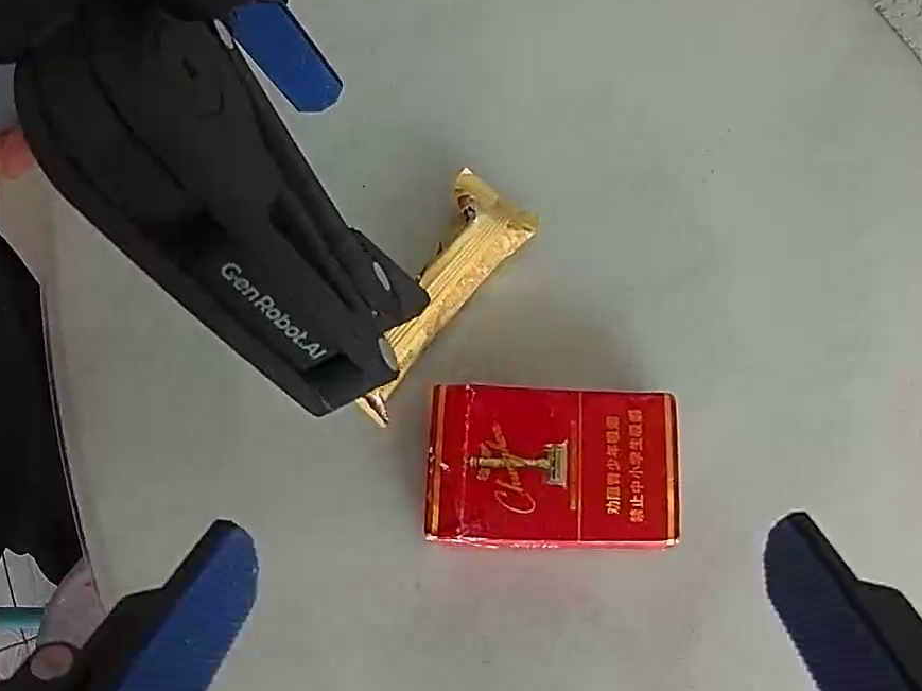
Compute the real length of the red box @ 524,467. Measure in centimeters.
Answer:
Around 8.7 centimeters, longest side.
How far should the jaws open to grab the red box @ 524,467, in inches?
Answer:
About 2.2 inches.
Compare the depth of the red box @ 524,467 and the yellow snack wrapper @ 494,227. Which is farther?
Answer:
My answer is the yellow snack wrapper.
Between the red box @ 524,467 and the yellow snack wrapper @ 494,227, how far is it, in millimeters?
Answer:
About 96 millimeters.
